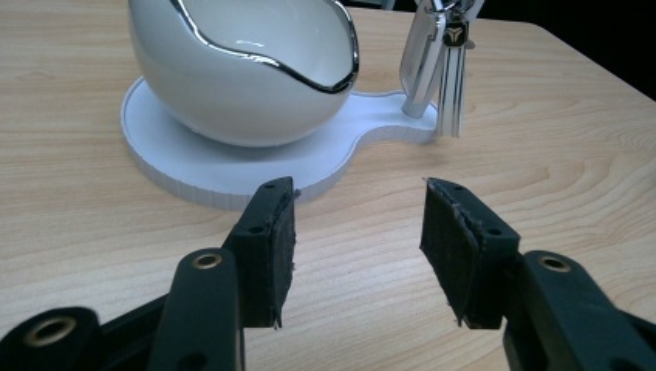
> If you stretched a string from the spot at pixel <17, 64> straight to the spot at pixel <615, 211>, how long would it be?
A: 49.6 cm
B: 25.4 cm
A
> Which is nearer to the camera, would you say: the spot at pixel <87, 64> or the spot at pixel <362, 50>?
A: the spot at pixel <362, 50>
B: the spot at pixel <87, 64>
B
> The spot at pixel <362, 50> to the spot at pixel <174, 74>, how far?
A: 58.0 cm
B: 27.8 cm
B
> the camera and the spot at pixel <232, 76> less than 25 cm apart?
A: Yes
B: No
A
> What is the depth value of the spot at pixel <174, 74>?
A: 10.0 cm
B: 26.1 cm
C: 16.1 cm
C
